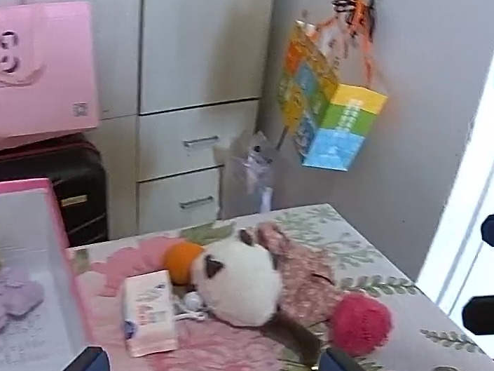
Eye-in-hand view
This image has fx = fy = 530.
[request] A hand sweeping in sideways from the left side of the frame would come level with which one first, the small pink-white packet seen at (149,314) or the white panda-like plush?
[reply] The small pink-white packet
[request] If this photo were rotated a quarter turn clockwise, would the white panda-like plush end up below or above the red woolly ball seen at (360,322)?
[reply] Above
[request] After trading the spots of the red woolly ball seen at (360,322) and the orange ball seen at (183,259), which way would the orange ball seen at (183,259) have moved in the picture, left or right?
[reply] Right
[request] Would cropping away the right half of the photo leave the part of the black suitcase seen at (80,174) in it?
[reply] Yes
